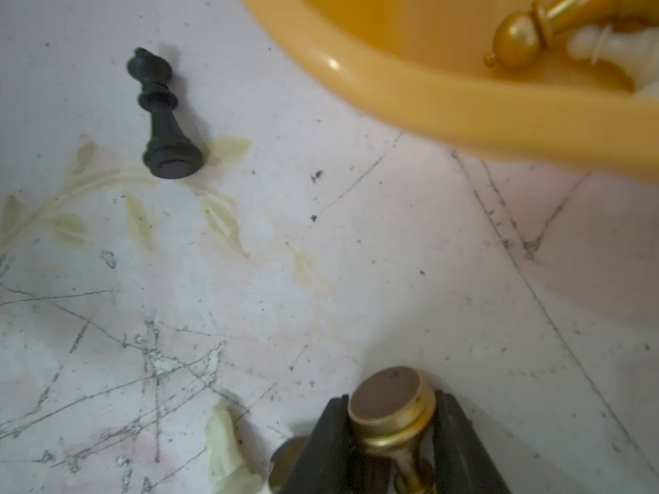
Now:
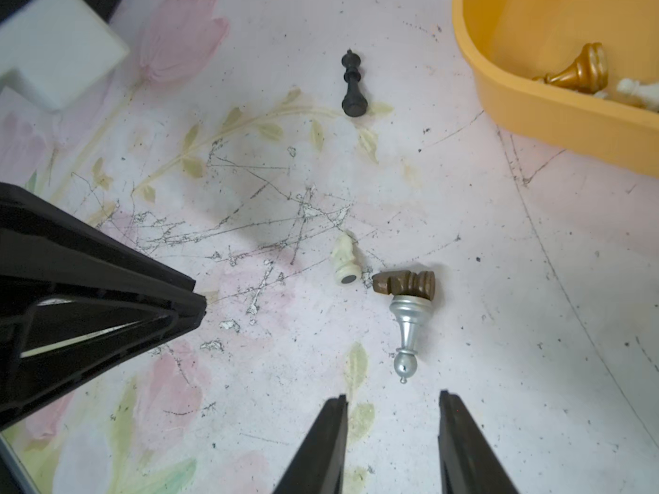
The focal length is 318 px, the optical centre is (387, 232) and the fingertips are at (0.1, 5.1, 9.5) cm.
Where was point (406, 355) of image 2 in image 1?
out of view
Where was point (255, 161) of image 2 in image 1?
[60, 286]
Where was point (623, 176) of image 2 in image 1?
out of view
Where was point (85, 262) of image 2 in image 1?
out of view
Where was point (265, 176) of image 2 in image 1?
[82, 310]
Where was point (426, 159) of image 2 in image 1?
[329, 234]
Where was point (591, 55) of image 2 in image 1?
out of view
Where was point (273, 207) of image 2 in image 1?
[106, 363]
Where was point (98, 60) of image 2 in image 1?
out of view
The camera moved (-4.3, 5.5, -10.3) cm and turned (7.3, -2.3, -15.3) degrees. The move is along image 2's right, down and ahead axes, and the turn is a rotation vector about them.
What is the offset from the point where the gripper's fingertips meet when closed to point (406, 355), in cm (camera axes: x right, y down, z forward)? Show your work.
In image 1: out of view, so can't triangulate
Estimated depth ~ 18.1 cm
Right of the camera ~ 1.1 cm
Down from the camera ~ 6.5 cm
From the fingertips = (right, down, depth) - fingertips = (1.1, 6.5, 18.1) - (0.1, 5.1, 9.5) = (1.0, 1.4, 8.6) cm
Between the fingers? no
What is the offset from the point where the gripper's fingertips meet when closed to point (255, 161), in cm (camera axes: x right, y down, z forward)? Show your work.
In image 1: (60, 286)
Lens distortion: small
With the camera's turn undone = (60, 286) rotated by (-7.3, 2.3, 15.3) degrees = (74, 240)
Parallax in x = 74 - 255 = -181 px
Pixels from centre = 74 - 387 = -313 px
Depth = (focal length * move right - pixels from centre * move ahead) / parallax = (318 * (-4.3) - (-313) * (-10.3)) / (-181) = (-1367.4 - 3223.9) / (-181) = -4591.3 / (-181) = 25.4 cm
Right of the camera ~ -10.6 cm
Down from the camera ~ -5.3 cm
From the fingertips = (right, down, depth) - fingertips = (-10.6, -5.3, 25.4) - (0.1, 5.1, 9.5) = (-10.7, -10.4, 15.9) cm
Between the fingers? no
